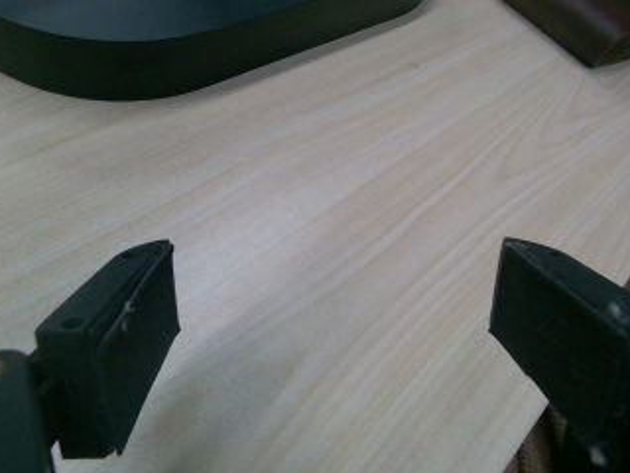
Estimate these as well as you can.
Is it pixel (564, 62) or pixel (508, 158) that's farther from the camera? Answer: pixel (564, 62)
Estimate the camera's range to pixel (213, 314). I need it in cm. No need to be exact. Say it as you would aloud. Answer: fourteen centimetres
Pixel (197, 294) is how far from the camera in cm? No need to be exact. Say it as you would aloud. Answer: fifteen centimetres
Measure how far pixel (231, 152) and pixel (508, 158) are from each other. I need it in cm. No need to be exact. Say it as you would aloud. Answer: fourteen centimetres
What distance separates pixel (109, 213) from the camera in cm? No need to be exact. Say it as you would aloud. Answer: fifteen centimetres
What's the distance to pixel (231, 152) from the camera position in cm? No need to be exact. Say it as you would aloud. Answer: eighteen centimetres
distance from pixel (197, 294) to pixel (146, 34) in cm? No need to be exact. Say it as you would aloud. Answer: ten centimetres
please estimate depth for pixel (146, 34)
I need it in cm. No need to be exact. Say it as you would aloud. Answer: sixteen centimetres
